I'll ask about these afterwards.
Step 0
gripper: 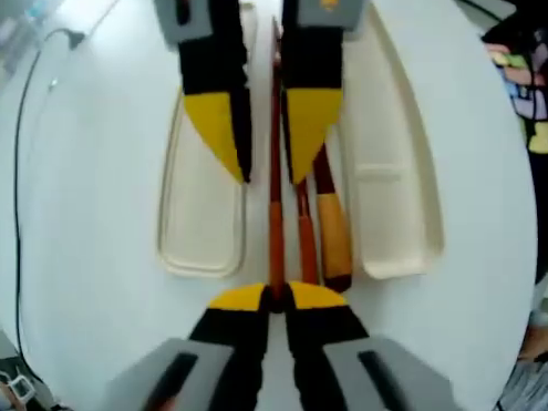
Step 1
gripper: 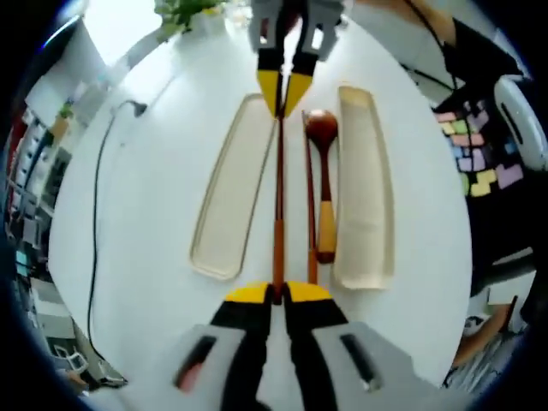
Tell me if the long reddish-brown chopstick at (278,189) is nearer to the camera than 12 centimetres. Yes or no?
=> No
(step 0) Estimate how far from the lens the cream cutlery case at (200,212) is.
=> 13.8 centimetres
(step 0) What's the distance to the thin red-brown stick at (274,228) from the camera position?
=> 12.6 centimetres
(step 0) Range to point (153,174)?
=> 14.5 centimetres
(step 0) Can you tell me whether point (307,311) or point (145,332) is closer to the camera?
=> Point (307,311)
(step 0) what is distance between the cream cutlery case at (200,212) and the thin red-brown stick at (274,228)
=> 4.8 centimetres
